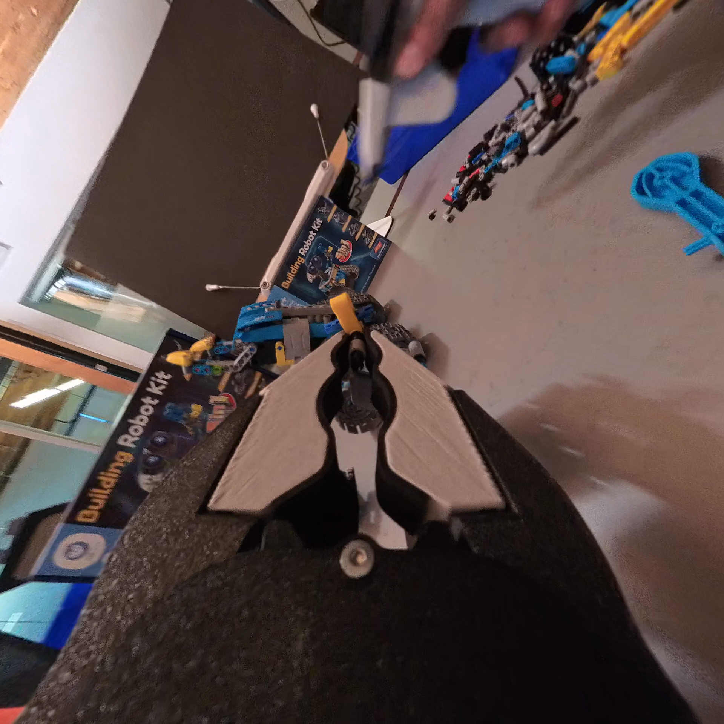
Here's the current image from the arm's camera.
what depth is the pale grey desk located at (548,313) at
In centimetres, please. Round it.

approx. 19 cm

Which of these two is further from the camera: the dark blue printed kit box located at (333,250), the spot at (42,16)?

the spot at (42,16)

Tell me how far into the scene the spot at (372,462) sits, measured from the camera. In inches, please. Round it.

approx. 11 in

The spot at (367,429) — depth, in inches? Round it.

approx. 12 in

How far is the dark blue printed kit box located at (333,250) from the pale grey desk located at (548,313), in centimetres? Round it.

approx. 34 cm

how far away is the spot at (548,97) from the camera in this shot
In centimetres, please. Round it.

approx. 27 cm

